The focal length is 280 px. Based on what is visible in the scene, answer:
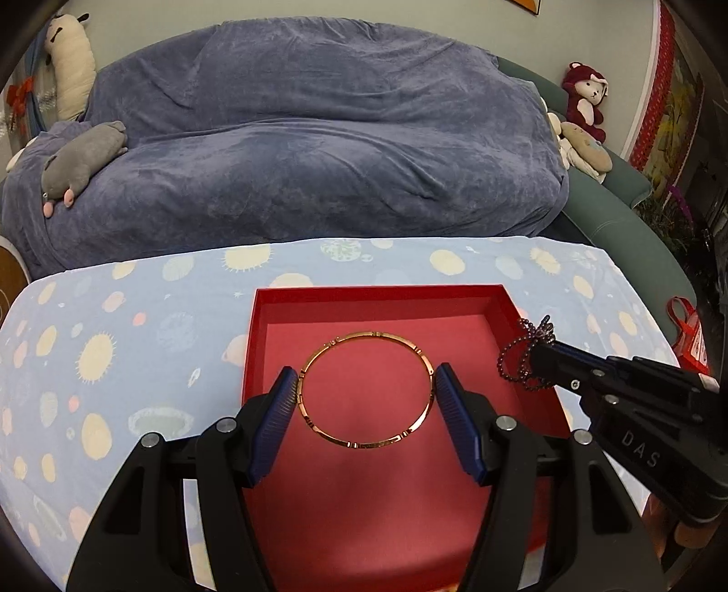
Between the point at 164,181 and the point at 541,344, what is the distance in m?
0.862

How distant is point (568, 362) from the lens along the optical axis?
0.388 ft

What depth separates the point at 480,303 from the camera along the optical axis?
0.285 metres

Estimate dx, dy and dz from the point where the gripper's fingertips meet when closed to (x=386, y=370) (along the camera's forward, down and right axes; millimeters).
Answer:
(113, 32, 20)

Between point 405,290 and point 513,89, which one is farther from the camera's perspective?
point 513,89

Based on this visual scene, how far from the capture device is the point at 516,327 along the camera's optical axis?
24.4 cm

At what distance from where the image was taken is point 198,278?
29.2 cm

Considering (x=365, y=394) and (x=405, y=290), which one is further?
(x=405, y=290)

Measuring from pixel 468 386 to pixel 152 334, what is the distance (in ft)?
1.065

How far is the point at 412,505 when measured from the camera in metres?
0.165

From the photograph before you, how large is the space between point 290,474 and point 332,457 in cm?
3.5

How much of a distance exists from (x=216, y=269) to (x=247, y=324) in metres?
0.097

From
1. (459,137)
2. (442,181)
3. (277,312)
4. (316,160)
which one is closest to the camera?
(277,312)

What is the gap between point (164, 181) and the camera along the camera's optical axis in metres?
0.580

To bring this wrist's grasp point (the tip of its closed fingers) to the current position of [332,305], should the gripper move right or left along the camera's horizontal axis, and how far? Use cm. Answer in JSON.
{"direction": "left", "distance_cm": 2.9}

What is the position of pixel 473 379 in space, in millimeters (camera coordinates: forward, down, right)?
(245, 79, 104)

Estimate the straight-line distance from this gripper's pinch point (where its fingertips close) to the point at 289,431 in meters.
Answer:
0.114

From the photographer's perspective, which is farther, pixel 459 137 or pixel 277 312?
pixel 459 137

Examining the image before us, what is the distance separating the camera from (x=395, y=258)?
0.348m

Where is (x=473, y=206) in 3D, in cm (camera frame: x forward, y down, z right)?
(82.5, -29.2, 35.2)

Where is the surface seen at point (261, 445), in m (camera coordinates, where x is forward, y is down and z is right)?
(0.070, 0.044, -0.030)

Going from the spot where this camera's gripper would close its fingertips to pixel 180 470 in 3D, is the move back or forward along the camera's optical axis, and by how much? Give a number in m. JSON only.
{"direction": "back", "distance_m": 0.074}

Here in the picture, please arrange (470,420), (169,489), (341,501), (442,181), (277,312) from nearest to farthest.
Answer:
1. (169,489)
2. (470,420)
3. (341,501)
4. (277,312)
5. (442,181)

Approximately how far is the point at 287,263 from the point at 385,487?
258 millimetres

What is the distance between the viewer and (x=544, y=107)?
93.3cm

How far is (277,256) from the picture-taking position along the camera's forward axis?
32.9 centimetres

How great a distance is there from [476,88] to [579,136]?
32.58 inches
